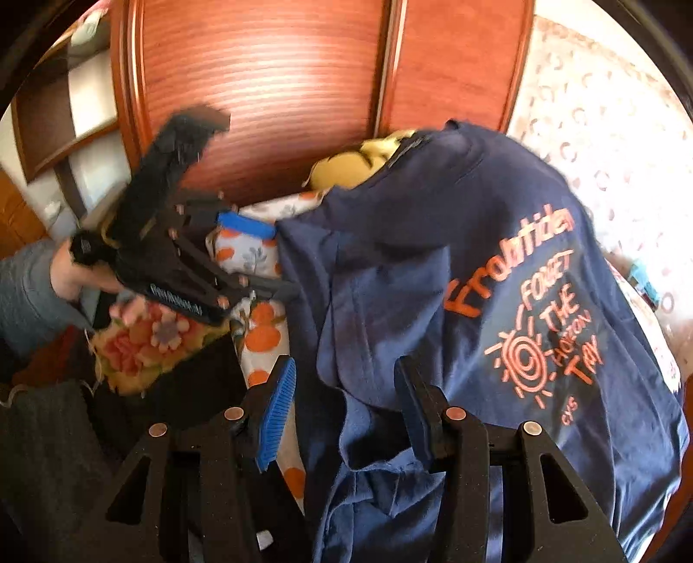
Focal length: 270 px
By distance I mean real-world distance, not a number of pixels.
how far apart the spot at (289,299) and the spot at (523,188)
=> 263 millimeters
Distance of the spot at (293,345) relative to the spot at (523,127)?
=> 2351 millimeters
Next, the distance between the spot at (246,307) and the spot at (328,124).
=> 737 millimeters
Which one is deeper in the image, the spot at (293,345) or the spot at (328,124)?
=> the spot at (328,124)
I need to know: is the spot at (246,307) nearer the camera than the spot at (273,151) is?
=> yes
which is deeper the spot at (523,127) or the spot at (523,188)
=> the spot at (523,127)
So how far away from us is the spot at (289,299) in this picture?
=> 209 millimeters
